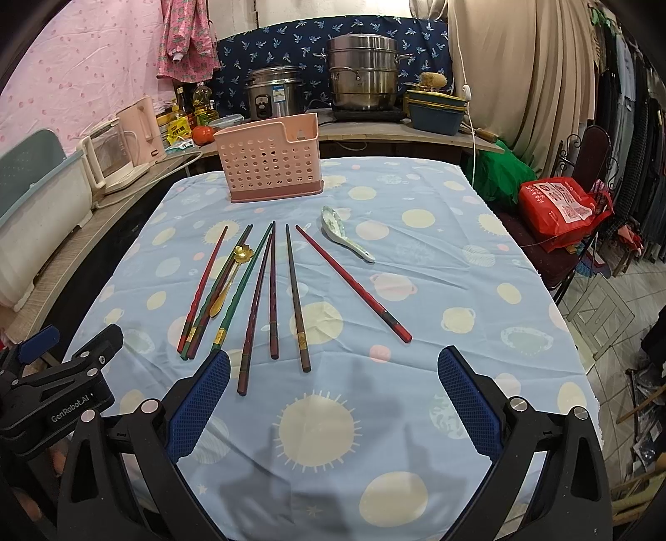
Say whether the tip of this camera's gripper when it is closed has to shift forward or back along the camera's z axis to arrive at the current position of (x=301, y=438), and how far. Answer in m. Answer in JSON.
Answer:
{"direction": "forward", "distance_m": 0.045}

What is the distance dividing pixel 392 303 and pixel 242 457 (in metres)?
0.207

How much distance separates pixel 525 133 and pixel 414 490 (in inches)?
58.63

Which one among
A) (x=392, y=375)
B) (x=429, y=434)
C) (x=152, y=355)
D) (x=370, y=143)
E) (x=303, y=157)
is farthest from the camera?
(x=370, y=143)

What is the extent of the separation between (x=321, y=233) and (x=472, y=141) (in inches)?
28.67

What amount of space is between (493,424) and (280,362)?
7.68 inches

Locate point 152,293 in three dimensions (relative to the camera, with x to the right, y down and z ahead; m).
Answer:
(-0.259, 0.019, 0.299)

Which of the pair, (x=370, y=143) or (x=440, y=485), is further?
(x=370, y=143)

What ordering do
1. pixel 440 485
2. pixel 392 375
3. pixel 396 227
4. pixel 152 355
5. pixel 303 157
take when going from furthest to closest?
1. pixel 303 157
2. pixel 396 227
3. pixel 152 355
4. pixel 392 375
5. pixel 440 485

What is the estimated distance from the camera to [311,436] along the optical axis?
175 millimetres

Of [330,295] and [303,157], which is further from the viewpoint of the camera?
[303,157]

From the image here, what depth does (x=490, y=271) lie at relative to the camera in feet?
0.950

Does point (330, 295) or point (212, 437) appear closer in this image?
point (212, 437)

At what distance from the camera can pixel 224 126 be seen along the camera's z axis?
2.672 ft

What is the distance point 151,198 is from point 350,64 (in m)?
0.810

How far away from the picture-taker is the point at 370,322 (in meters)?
0.250

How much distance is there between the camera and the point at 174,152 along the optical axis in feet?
2.314

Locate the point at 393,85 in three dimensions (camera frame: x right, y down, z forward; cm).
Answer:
(22.5, -74.5, 76.1)

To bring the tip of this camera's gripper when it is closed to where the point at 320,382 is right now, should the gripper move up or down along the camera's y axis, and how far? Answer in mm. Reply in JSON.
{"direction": "down", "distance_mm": 51}

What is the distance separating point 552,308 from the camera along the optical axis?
237 mm

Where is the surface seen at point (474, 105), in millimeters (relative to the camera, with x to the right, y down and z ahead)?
(656, -824, 876)

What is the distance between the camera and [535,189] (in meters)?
0.746

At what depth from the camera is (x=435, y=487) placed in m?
0.136

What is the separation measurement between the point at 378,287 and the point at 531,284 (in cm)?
21.1

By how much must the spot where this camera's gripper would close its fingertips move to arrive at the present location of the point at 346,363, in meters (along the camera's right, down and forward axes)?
(0.009, 0.037, 0.092)

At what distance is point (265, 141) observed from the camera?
381 mm

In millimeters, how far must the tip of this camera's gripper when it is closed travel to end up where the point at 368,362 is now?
102
